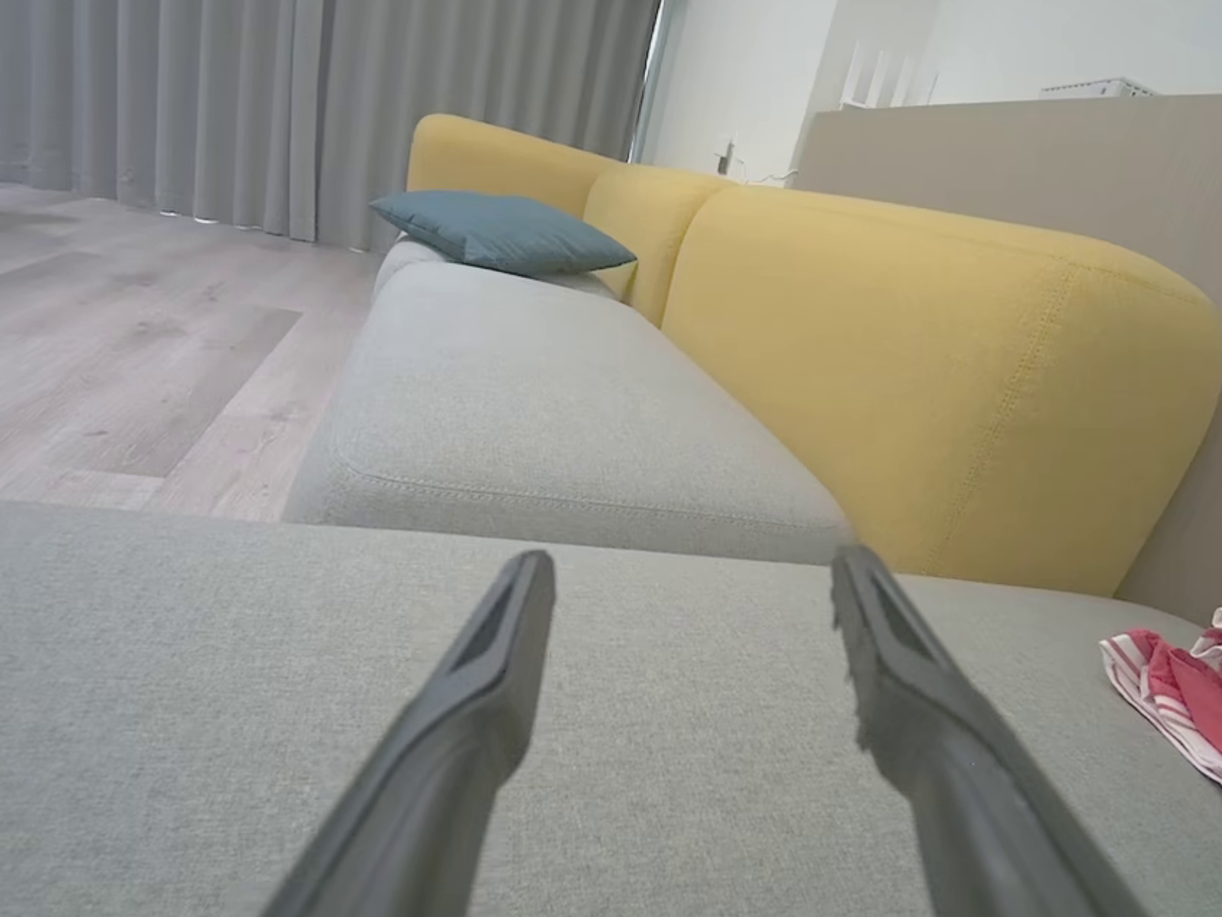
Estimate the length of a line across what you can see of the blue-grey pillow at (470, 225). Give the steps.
Actual size ≈ 66.0 cm
Endpoints: (371, 206), (635, 258)
Size in pixels = √((635 - 371)² + (258 - 206)²) = 269 px
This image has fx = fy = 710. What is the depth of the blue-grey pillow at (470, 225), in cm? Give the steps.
Distance = focal length · actual size / size in pixels = 710 · 66.0 / 269 = 174.2 cm
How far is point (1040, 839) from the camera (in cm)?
6.0
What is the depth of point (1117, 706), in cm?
44.7
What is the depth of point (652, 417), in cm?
80.9
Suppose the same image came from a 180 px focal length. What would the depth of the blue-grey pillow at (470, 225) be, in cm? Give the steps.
Distance = focal length · actual size / size in pixels = 180 · 66.0 / 269 = 44.2 cm
